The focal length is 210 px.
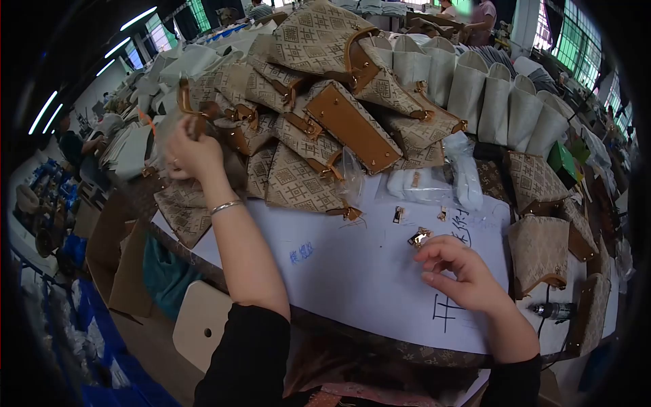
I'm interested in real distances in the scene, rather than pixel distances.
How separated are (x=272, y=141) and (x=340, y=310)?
0.36 m

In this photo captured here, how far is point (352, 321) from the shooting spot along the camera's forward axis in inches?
11.97

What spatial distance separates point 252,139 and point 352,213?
0.24m

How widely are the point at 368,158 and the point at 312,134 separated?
0.11 metres

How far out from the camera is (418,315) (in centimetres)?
29.4

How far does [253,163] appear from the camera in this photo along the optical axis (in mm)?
393

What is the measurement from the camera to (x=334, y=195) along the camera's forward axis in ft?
1.28

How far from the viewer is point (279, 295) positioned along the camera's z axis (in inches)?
11.39

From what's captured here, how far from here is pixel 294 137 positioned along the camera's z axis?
348 millimetres

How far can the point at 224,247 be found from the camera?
0.887ft

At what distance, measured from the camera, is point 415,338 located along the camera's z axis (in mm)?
275

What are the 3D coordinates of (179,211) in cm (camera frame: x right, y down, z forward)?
(-34.6, 1.0, 39.5)

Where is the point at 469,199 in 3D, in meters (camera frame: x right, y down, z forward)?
(0.291, -0.016, 0.358)

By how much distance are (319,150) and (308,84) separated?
0.12 metres

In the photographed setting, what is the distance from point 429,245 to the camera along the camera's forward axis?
9.57 inches

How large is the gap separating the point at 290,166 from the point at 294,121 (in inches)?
3.22

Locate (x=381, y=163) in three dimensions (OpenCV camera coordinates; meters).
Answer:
(0.103, -0.084, 0.387)

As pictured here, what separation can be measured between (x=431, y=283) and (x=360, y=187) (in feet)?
0.77
